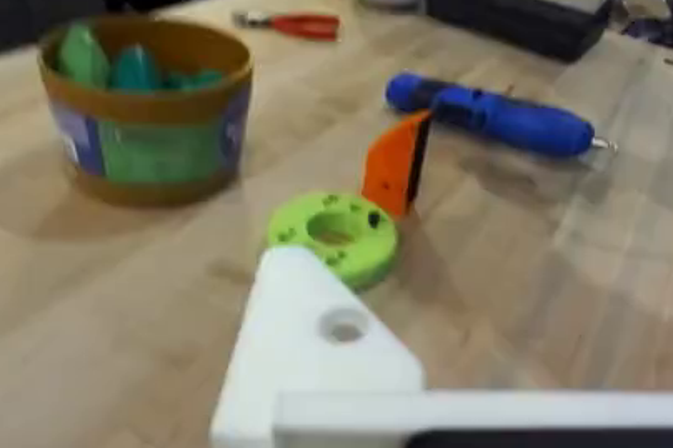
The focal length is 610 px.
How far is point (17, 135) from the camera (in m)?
0.484
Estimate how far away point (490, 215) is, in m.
0.493
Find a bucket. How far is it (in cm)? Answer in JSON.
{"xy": [152, 142], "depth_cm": 39.5}
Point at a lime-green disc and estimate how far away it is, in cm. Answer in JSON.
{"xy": [334, 224], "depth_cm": 43.3}
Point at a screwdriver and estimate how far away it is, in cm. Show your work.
Position in the image: (533, 127)
Endpoints: (387, 90), (615, 147)
Span in pixels = sqrt((615 - 387)^2 + (147 - 90)^2) = 235 px
Physical span: about 23.9 cm
Depth = focal length * physical span / span in pixels = 610 * 23.9 / 235 = 62.0 cm
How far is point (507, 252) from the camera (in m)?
0.457
